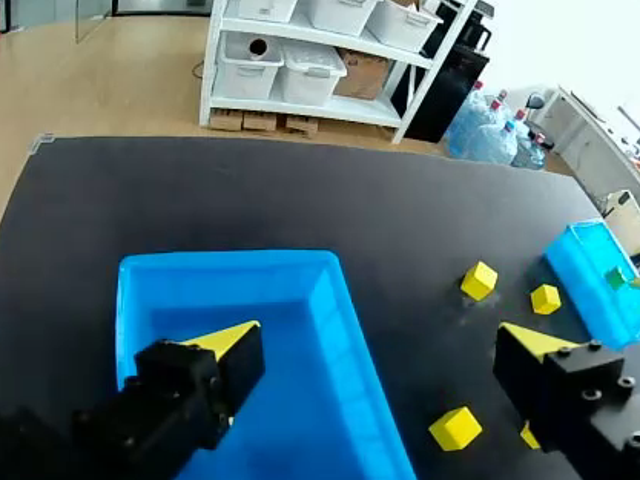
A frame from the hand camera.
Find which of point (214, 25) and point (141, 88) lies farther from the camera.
point (141, 88)
